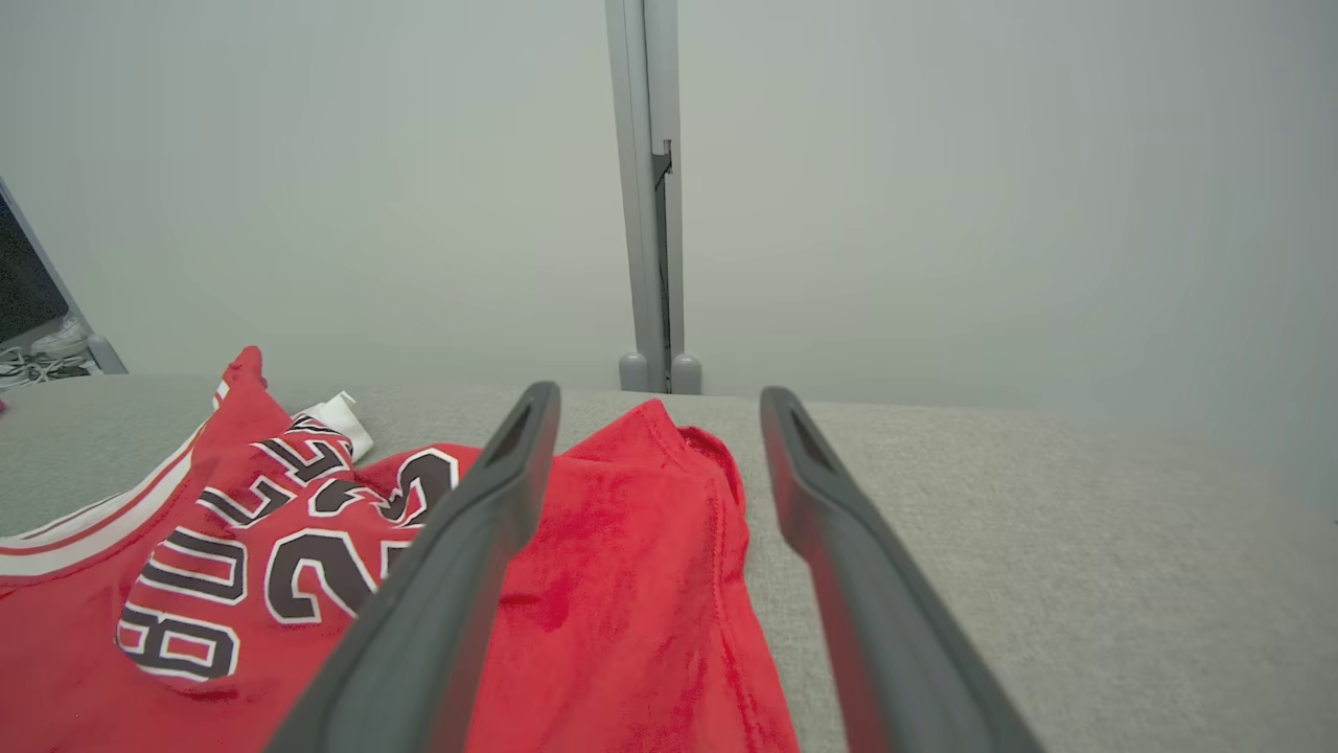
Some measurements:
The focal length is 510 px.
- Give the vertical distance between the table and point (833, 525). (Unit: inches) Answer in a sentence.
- Relative to the table, the height of point (833, 525) is 5.3 inches.
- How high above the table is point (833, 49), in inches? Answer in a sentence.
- Measured up from the table, point (833, 49) is at 9.0 inches.
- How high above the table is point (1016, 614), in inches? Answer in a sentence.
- Point (1016, 614) is 0.0 inches above the table.
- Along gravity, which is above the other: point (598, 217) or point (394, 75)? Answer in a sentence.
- The one that's higher is point (394, 75).
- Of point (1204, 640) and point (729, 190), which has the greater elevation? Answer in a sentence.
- The one that's higher is point (729, 190).
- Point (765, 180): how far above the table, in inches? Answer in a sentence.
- Measured up from the table, point (765, 180) is at 4.5 inches.
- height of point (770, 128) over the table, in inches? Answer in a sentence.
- Measured up from the table, point (770, 128) is at 6.5 inches.
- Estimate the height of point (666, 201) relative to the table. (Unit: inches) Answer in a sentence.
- Point (666, 201) is 3.6 inches above the table.
